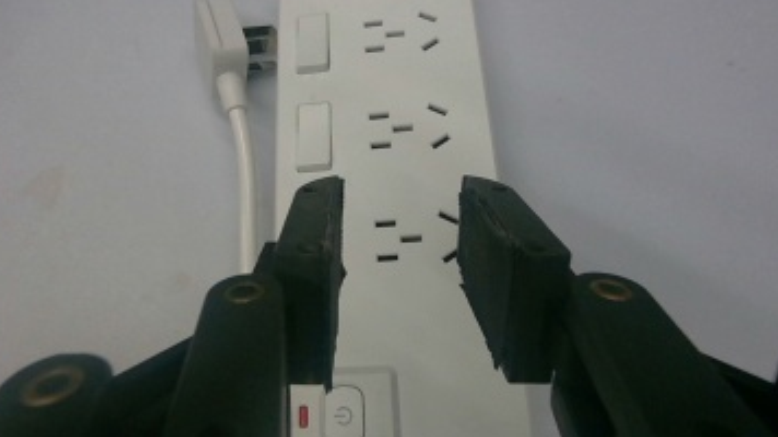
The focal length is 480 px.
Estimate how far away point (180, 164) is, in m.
0.222
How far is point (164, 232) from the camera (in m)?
0.212
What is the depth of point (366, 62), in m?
0.199
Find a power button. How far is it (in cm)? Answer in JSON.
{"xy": [346, 398], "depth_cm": 15.9}
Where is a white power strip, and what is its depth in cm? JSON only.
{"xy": [381, 105], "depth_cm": 19.2}
